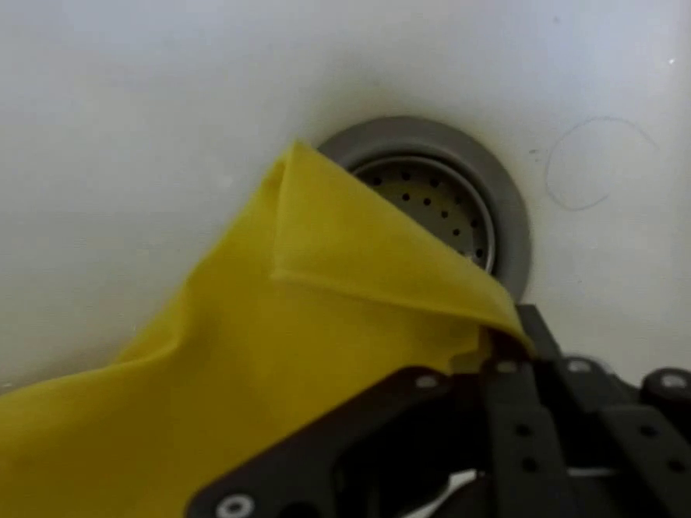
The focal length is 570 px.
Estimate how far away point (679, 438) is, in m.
0.096
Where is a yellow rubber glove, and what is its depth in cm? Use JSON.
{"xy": [53, 472], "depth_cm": 19.6}
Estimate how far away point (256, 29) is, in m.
0.230
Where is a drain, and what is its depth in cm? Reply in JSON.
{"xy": [417, 160], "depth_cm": 24.5}
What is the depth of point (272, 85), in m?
0.233
